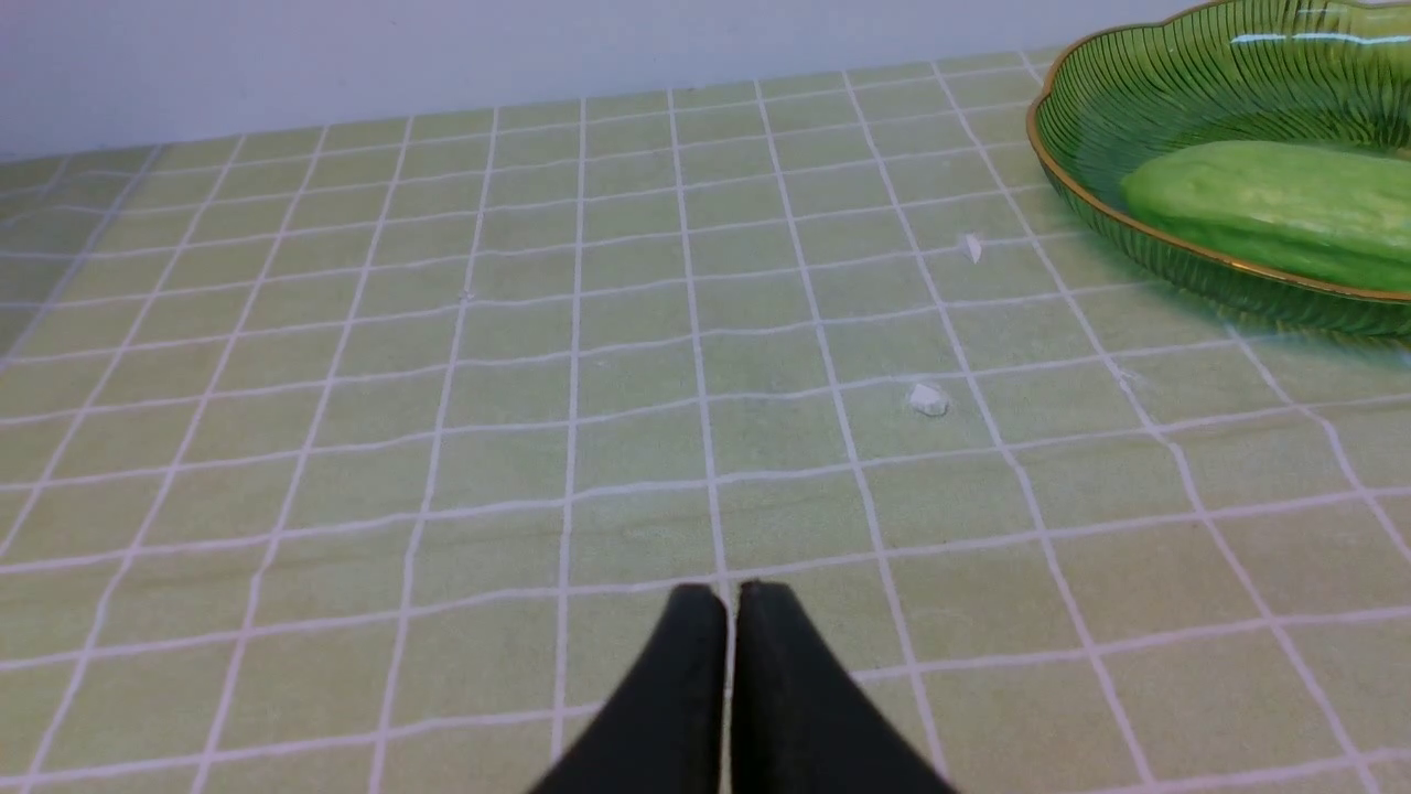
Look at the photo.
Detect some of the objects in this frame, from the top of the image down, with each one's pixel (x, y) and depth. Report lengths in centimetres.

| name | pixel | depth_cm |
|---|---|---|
| green bowl | [1117, 100] | 48.1 |
| green vegetable | [1327, 214] | 35.8 |

